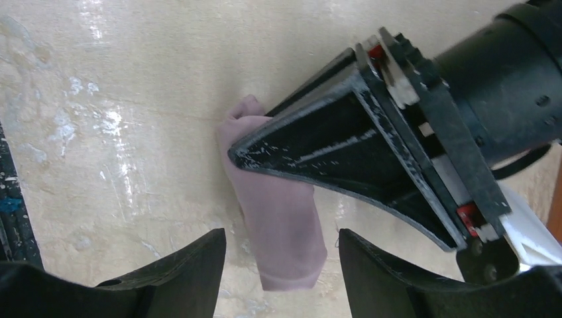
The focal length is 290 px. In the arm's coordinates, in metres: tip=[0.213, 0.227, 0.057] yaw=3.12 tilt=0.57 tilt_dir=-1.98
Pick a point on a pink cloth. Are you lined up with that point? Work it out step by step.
Pink cloth: at (276, 200)
Where the gripper would land: (272, 216)
Gap right in the picture ≈ 0.002 m
Gap up in the picture ≈ 0.010 m
Picture right, in the arm's axes = (cos(yaw), sin(yaw)) = (cos(3.12), sin(3.12)) = (-1.000, 0.022)
Picture up, in the arm's axes = (-sin(yaw), cos(yaw)) = (-0.022, -1.000)
Move = gap right * picture right + gap up * picture up = 0.002 * (-1.000, 0.022) + 0.010 * (-0.022, -1.000) = (-0.002, -0.010) m
New position = tip + move = (0.213, 0.227) + (-0.002, -0.010) = (0.211, 0.217) m
Length of the move = sqrt((-0.002)^2 + (-0.010)^2) = 0.010 m
Lined up (within 0.02 m)? 0.010 < 0.02, so yes
